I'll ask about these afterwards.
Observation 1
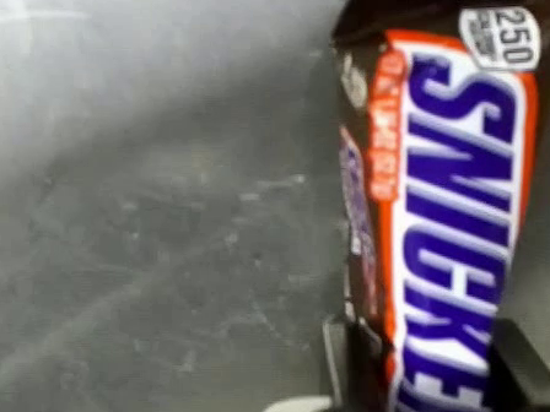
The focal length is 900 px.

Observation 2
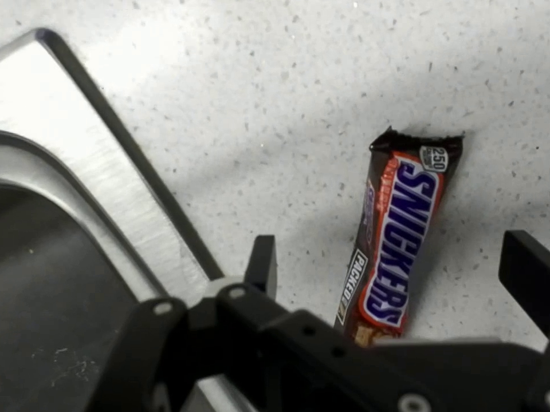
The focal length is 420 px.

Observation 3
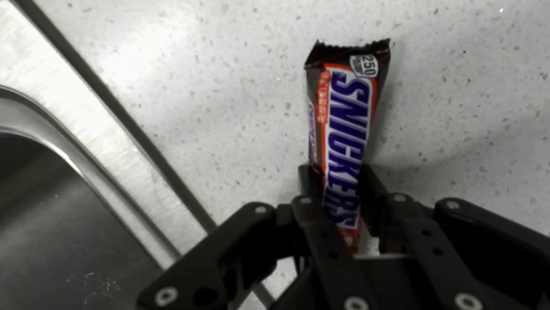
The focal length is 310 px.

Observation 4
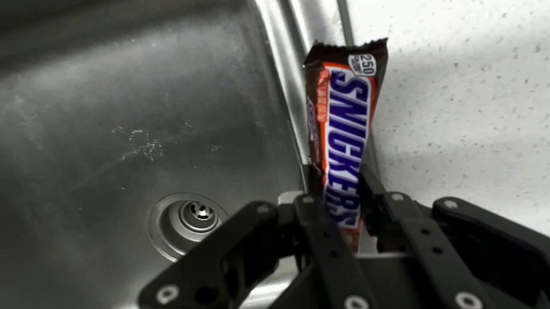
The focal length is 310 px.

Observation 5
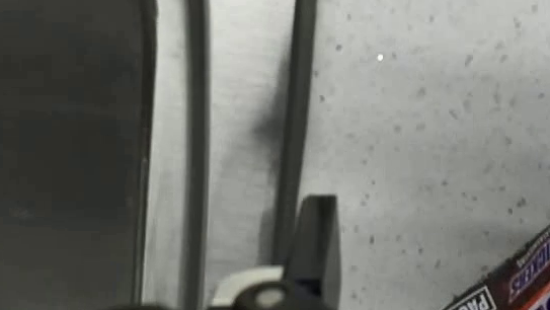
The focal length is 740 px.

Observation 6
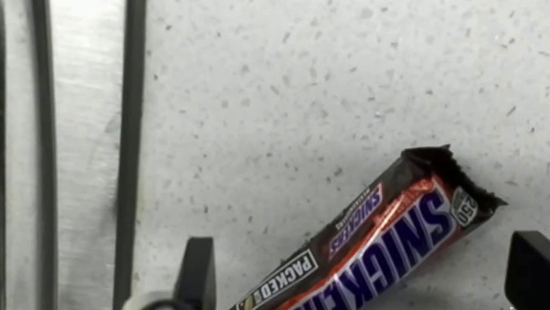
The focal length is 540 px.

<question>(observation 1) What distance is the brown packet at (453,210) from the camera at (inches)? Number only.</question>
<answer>5</answer>
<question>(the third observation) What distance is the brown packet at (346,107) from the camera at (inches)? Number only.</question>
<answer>5</answer>
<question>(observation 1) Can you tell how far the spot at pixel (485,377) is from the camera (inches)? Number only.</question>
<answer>6</answer>
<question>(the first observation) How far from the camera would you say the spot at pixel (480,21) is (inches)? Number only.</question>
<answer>5</answer>
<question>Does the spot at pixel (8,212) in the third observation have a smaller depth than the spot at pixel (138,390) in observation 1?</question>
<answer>no</answer>
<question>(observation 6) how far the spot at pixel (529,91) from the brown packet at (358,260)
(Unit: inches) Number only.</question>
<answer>3</answer>
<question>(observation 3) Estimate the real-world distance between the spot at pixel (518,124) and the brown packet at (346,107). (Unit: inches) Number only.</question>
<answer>4</answer>
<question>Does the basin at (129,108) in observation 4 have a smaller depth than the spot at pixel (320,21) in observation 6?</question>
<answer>no</answer>
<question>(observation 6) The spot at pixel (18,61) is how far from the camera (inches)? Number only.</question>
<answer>8</answer>
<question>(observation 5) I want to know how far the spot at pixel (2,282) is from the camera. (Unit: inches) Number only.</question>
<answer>17</answer>
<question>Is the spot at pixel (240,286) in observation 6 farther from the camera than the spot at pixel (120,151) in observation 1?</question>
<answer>yes</answer>
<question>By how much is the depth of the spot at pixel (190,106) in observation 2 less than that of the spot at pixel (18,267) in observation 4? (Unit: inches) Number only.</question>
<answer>9</answer>
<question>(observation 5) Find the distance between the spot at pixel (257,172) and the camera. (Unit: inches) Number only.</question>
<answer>10</answer>
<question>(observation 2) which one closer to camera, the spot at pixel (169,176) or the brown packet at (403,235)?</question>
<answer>brown packet at (403,235)</answer>
